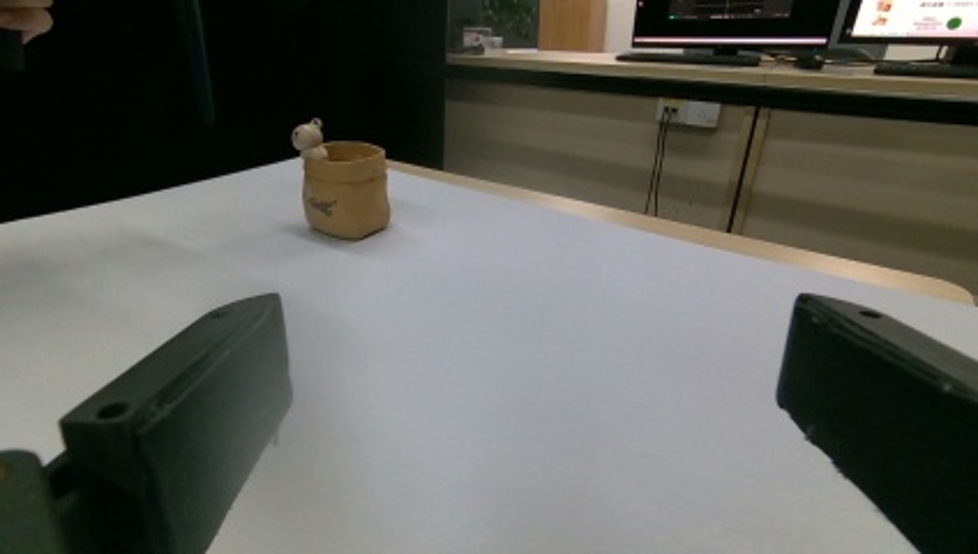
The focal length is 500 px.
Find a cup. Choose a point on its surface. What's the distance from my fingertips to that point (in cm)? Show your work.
Where the fingertips would meet: pixel (527, 305), depth ≈ 11.2 cm
Cup: pixel (344, 188), depth ≈ 45.2 cm
Forward = object depth − fingertip depth = 45.2 − 11.2 = 34.0 cm
Right of the fingertips ≈ -13.8 cm
Down from the fingertips ≈ -8.6 cm
Distance = √(forward² + right² + down²) = √(34.0² + (-13.8)² + (-8.6)²) = 37.7 cm
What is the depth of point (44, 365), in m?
0.301
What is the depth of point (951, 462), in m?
0.062
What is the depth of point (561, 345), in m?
0.325
